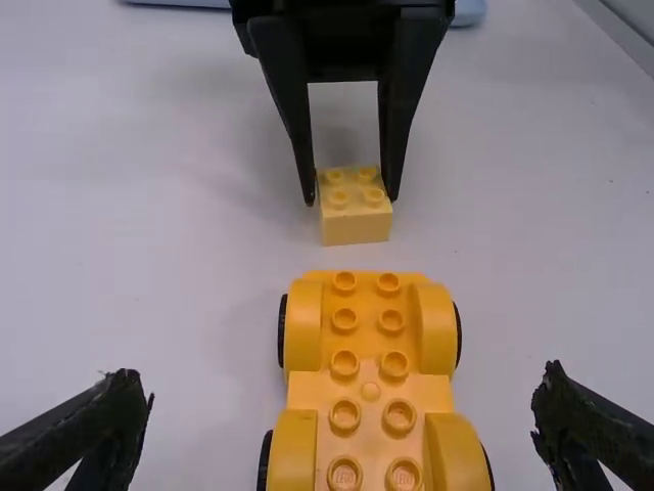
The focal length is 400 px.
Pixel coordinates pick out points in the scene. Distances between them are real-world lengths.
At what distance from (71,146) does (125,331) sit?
145 millimetres

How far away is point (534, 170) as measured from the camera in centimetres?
23.3

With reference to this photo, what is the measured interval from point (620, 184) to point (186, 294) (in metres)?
0.24

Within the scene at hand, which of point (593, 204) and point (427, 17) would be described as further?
point (593, 204)

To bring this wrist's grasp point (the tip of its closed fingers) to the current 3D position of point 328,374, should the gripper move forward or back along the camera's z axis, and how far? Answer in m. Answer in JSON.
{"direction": "forward", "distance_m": 0.031}

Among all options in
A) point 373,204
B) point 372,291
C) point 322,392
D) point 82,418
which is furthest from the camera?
point 373,204

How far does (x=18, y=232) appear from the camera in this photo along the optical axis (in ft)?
0.62

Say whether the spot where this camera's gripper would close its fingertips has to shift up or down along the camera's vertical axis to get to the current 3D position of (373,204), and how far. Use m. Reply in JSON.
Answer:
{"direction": "up", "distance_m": 0.055}

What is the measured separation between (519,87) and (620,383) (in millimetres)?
233

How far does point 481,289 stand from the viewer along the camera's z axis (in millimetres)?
175

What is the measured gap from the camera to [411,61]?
0.532 feet

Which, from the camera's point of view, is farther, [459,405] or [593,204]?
[593,204]

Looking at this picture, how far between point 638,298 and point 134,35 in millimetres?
413

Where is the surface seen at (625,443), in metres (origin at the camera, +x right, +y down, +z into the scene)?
(0.049, 0.033, 0.067)

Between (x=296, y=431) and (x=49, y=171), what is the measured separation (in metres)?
0.21

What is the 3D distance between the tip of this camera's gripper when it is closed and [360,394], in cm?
3.0

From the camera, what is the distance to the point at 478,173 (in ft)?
0.75

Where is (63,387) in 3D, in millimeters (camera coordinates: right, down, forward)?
(-98, 50, 142)

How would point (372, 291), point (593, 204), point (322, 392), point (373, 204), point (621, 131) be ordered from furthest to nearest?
point (621, 131) > point (593, 204) > point (373, 204) > point (372, 291) > point (322, 392)

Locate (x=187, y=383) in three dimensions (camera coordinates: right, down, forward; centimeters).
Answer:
(-5.4, 4.9, 14.5)

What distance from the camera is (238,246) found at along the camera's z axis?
18.8cm

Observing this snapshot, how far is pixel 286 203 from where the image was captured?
0.21 m

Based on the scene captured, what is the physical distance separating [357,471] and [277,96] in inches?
5.49

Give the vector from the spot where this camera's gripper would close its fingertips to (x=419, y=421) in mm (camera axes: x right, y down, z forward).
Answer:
(24, 16, 22)

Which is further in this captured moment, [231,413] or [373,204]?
[373,204]

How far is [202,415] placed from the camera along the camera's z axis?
13.7cm

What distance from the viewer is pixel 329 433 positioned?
4.51 inches
